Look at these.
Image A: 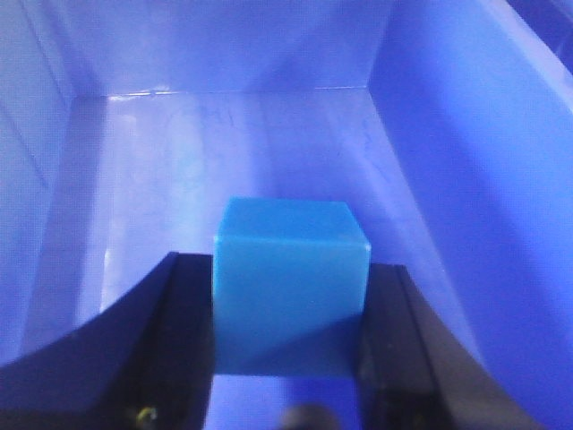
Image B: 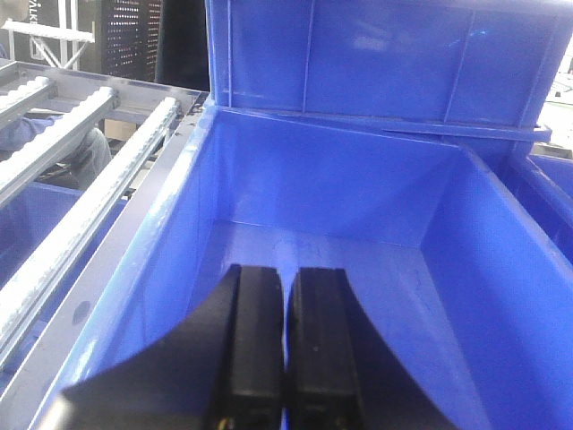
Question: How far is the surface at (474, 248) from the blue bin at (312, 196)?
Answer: 217 millimetres

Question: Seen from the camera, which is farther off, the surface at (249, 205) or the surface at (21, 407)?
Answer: the surface at (249, 205)

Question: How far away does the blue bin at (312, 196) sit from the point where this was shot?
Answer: 623 millimetres

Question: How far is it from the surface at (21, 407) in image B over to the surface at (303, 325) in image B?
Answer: 363 millimetres

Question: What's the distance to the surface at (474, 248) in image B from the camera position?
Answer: 507 millimetres

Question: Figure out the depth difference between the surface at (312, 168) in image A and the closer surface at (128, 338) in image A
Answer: 347 millimetres

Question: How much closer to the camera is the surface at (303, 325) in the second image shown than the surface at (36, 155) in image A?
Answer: 273 millimetres

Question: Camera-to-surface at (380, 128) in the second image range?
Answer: 596 millimetres

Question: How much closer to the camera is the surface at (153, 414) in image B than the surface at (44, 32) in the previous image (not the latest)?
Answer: 332 millimetres

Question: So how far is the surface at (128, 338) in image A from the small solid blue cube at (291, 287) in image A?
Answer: 36 millimetres

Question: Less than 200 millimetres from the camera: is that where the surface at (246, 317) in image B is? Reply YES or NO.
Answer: YES

